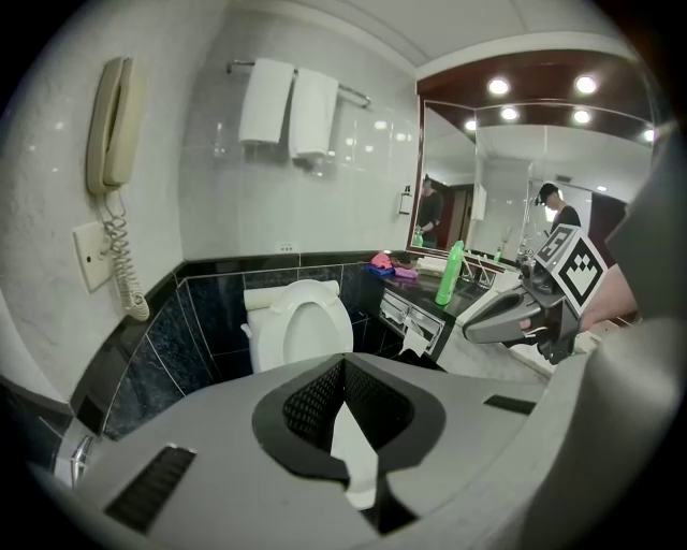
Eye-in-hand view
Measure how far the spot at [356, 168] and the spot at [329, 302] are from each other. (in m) 0.618
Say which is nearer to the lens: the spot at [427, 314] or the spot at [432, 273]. spot at [427, 314]
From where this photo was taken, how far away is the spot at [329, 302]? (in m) 0.560
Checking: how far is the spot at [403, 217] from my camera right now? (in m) 0.936
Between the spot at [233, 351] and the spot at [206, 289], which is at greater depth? spot at [233, 351]
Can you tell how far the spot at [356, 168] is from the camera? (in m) 0.677
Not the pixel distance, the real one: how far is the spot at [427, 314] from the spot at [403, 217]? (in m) 0.623
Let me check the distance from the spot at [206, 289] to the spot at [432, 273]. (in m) 1.116
